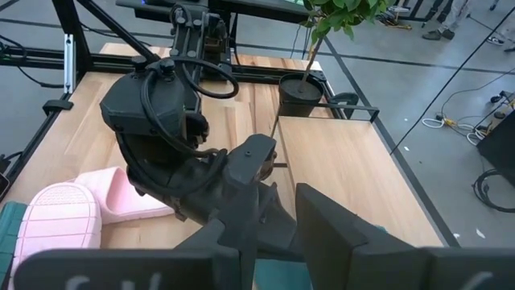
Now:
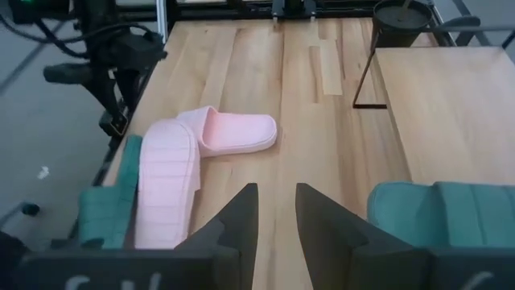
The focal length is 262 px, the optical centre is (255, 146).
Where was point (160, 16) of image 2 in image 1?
[68, 63]
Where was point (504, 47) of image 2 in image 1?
[371, 122]
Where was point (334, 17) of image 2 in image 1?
[247, 82]
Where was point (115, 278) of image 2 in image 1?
on the gripper
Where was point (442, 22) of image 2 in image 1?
[333, 94]
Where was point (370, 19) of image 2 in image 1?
[277, 87]
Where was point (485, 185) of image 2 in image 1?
hidden
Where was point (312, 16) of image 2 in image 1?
[228, 80]
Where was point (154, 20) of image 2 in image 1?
[61, 67]
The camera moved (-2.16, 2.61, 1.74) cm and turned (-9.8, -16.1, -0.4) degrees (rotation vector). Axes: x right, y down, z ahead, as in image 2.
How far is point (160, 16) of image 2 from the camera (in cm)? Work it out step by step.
Match in image 1: (68, 63)
Lens distortion: small
Without the rotation = (68, 63) rotated by (9.8, 16.1, 0.4) degrees = (155, 25)
Parallax in y = 25 − 16 = 9 px, too small to triangulate
Depth ≈ 73.2 cm
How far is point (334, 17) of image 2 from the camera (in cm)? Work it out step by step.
Match in image 1: (247, 82)
Lens distortion: small
Without the rotation = (247, 82) rotated by (9.8, 16.1, 0.4) degrees = (325, 29)
Parallax in y = 29 − 17 = 12 px
Pixels from centre = 29 − 146 = -117 px
Depth = (focal length × move down − pixels from centre × move ahead) / parallax = (262 × 2.61 − (-117) × 1.74) / 12 = (683.82 − (-203.58)) / 12 = 887.4 / 12 = 74.0 cm
